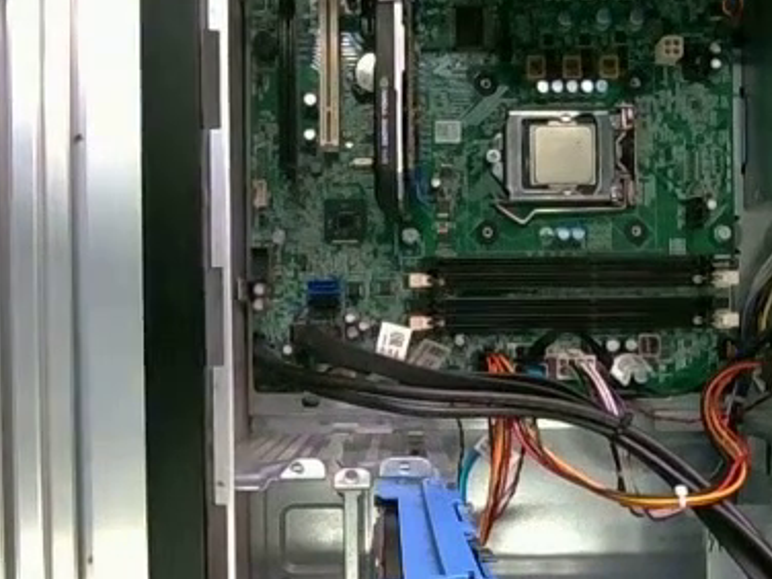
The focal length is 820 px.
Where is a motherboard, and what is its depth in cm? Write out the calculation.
Position in the image: (493, 116)
Opposite edges: (250, 139), (734, 135)
Span in pixels = sqrt((734 - 250)^2 + (139 - 135)^2) = 484 px
True span ≈ 24.6 cm
Depth = focal length * true span / span in pixels = 820 * 24.6 / 484 = 41.7 cm
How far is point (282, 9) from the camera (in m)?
0.409
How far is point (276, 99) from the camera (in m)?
0.412
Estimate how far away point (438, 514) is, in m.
0.184
